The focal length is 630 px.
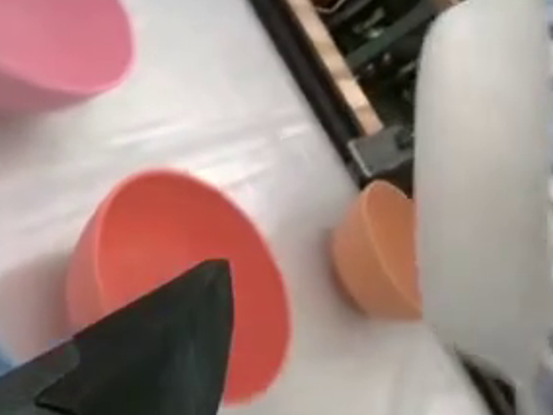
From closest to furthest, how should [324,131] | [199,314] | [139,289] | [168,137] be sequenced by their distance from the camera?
[199,314] < [139,289] < [168,137] < [324,131]

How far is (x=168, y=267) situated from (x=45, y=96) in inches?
5.31

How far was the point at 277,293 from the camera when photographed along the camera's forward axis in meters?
0.442

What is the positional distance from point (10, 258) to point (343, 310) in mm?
355

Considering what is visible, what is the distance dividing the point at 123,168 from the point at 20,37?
0.128 meters

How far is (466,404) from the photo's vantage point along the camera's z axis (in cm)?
75.1

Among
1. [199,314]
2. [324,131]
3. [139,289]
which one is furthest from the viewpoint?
[324,131]

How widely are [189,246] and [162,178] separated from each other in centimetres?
6.0

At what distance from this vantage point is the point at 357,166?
81.7cm

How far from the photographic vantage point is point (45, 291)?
41.6 cm

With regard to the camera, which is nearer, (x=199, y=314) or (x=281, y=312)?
(x=199, y=314)

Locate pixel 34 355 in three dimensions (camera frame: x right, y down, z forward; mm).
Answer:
(-140, 86, 390)

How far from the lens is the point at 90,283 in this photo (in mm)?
335

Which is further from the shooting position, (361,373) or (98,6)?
(361,373)

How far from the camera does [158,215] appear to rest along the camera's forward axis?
0.423 metres

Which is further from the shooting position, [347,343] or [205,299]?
[347,343]

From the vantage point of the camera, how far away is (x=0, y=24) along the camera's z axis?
17.18 inches

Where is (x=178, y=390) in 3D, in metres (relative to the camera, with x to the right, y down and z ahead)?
(-0.012, 0.024, 0.084)

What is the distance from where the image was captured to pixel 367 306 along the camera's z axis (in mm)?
618

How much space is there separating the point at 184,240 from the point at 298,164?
336mm

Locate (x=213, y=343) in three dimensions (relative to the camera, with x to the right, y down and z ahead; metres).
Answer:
(-0.009, 0.020, 0.097)

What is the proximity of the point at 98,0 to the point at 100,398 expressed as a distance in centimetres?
43.9

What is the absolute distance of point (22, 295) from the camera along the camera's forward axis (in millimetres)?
403
